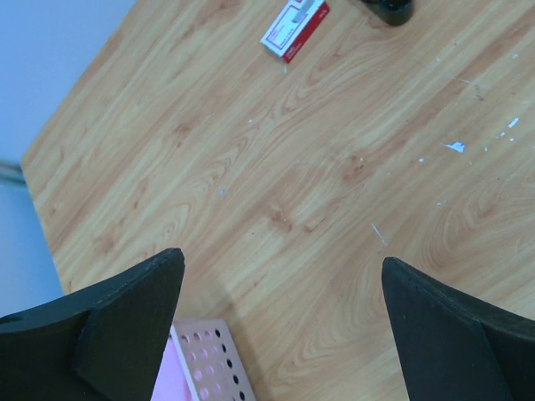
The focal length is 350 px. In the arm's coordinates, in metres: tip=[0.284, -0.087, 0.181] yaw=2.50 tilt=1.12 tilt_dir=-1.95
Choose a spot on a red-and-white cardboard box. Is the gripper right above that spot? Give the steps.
Red-and-white cardboard box: pixel (297, 21)
Going straight down, the gripper lands at: (377, 271)
Error right in the picture ≈ -0.068 m
Error up in the picture ≈ 0.250 m
Picture right, in the arm's axes = (cos(yaw), sin(yaw)) = (cos(2.50), sin(2.50)) = (-0.801, 0.598)
Picture up, in the arm's axes = (-sin(yaw), cos(yaw)) = (-0.598, -0.801)
Move = error right × picture right + error up × picture up = -0.068 × (-0.801, 0.598) + 0.250 × (-0.598, -0.801) = (-0.095, -0.241) m
Goal = tip + move = (0.284, -0.087) + (-0.095, -0.241) = (0.189, -0.328) m
Distance to move = √((-0.095)² + (-0.241)²) = 0.259 m
Lined up (within 0.02 m)? 0.259 ≥ 0.02, so no
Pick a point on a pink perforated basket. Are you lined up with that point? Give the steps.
Pink perforated basket: pixel (202, 388)
Going straight down, the gripper lands at: (377, 271)
Error right in the picture ≈ -0.119 m
Error up in the picture ≈ -0.094 m
Picture right, in the arm's axes = (cos(yaw), sin(yaw)) = (cos(2.50), sin(2.50)) = (-0.801, 0.598)
Picture up, in the arm's axes = (-sin(yaw), cos(yaw)) = (-0.598, -0.801)
Move = error right × picture right + error up × picture up = -0.119 × (-0.801, 0.598) + (-0.094) × (-0.598, -0.801) = (0.152, 0.004) m
Goal = tip + move = (0.284, -0.087) + (0.152, 0.004) = (0.436, -0.083) m
Distance to move = √(0.152² + 0.004²) = 0.152 m
Lined up (within 0.02 m)? 0.152 ≥ 0.02, so no
